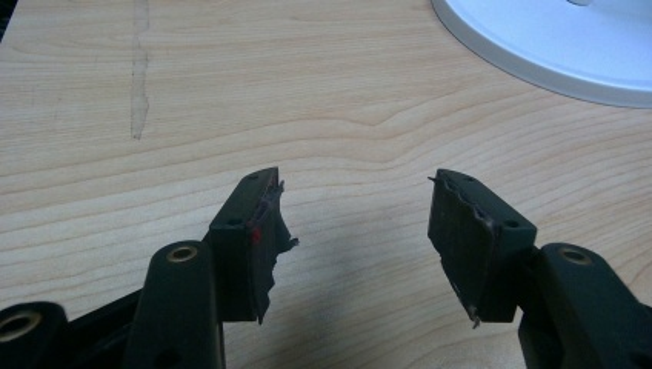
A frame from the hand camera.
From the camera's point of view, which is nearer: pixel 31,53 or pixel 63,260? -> pixel 63,260
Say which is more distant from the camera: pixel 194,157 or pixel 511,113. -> pixel 511,113
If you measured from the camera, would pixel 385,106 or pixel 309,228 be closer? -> pixel 309,228
